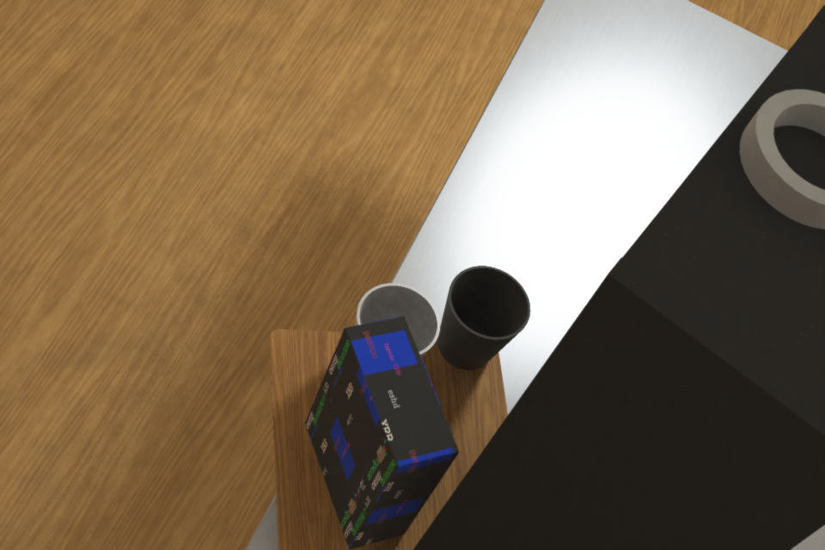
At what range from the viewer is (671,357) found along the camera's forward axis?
80.9 cm

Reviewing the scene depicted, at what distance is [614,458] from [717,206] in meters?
0.20

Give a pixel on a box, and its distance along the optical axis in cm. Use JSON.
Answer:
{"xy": [379, 431], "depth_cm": 113.8}

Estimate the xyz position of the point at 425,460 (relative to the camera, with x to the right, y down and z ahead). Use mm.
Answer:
(12, 162, 1123)

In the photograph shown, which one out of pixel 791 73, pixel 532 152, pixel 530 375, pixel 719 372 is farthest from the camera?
pixel 532 152

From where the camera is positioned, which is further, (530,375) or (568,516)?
(530,375)

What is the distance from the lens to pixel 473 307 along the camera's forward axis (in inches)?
56.52

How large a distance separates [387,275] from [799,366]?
1.56 m

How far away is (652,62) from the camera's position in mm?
1766

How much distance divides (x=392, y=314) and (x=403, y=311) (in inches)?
0.59

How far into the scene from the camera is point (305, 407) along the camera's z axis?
4.426 feet

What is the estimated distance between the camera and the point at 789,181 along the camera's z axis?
845mm

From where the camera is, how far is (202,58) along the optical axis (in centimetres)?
249.6

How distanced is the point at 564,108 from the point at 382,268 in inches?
29.02

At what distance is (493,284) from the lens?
4.608 feet

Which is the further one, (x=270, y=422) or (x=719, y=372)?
(x=270, y=422)

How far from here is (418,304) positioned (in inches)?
53.26

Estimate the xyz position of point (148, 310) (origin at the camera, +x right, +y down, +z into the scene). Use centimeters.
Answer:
(-44.7, 6.0, 217.1)
